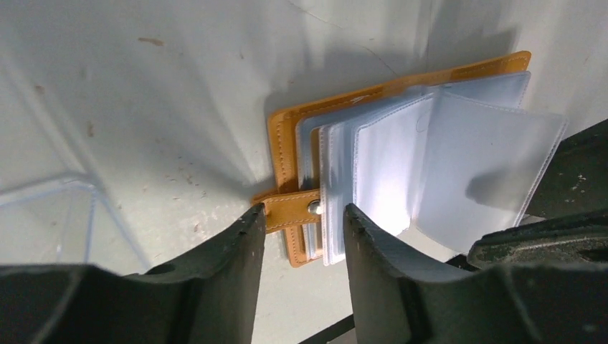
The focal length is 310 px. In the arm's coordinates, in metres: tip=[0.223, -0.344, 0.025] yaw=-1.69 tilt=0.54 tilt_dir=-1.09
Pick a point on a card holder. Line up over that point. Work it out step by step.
Card holder: at (287, 215)
Spot straight below the gripper: (297, 204)
Gap right in the picture ≈ -0.004 m
Gap up in the picture ≈ -0.007 m
Picture right, in the arm's axes = (cos(yaw), sin(yaw)) = (cos(-1.69), sin(-1.69)) = (-0.119, -0.993)
Picture up, in the arm's axes = (-sin(yaw), cos(yaw)) = (0.993, -0.119)
Move = gap right * picture right + gap up * picture up = -0.004 * (-0.119, -0.993) + (-0.007) * (0.993, -0.119) = (-0.006, 0.005) m
Target = tip + move = (0.223, -0.344) + (-0.006, 0.005) = (0.217, -0.339) m
Distance to move = sqrt((-0.006)^2 + 0.005^2) = 0.008 m
Lined up before moving (within 0.02 m)? 0.008 < 0.02, so yes
